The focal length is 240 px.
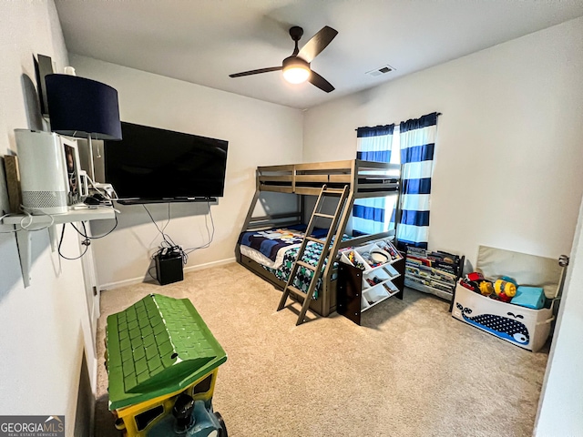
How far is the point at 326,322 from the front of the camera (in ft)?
7.76

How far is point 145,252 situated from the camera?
3199mm

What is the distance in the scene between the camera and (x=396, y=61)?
2.60 metres

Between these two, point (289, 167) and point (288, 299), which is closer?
point (288, 299)

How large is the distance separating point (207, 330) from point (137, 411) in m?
0.39

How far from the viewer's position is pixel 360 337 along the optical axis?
7.06 ft

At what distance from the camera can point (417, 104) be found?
2.90 m

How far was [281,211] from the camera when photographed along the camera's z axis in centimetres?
441

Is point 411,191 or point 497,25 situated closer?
point 497,25

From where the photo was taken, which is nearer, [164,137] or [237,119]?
[164,137]

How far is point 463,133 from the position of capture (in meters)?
2.57

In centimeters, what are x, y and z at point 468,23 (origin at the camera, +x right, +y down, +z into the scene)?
(143, -158, 196)

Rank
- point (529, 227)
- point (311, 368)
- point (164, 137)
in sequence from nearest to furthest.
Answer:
point (311, 368), point (529, 227), point (164, 137)

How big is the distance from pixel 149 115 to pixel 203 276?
2.19 metres

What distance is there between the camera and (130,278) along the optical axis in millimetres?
3145

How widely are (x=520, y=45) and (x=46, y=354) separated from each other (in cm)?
370

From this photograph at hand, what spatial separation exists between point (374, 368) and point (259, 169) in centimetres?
311

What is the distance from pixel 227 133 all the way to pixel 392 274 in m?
2.96

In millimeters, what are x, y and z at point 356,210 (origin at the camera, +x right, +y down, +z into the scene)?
(953, -113, 3557)

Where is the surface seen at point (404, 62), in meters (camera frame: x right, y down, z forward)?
(1.22, -1.68, 2.62)

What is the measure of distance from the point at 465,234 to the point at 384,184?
1.01m

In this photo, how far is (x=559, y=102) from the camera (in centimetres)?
203

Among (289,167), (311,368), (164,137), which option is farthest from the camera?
(289,167)
